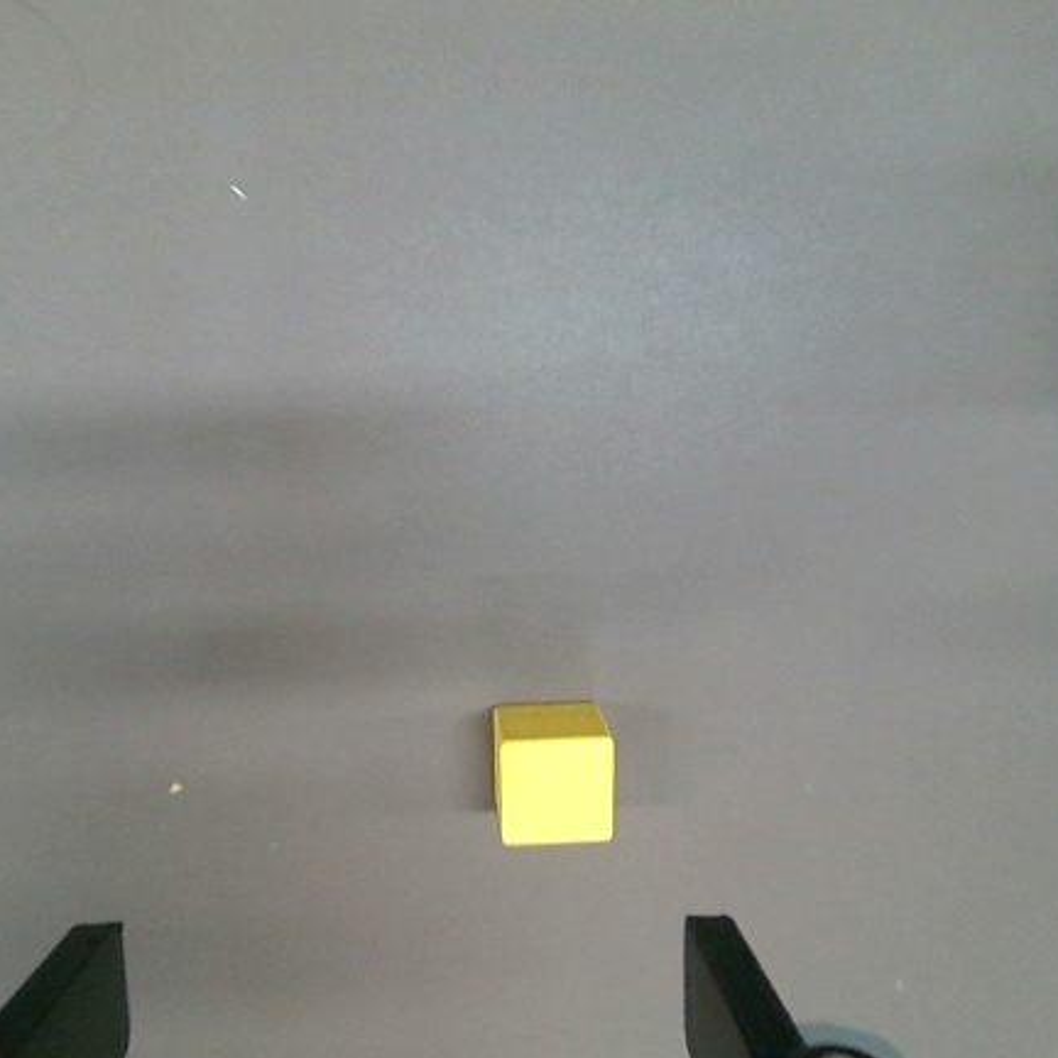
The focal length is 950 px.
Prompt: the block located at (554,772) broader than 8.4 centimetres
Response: no

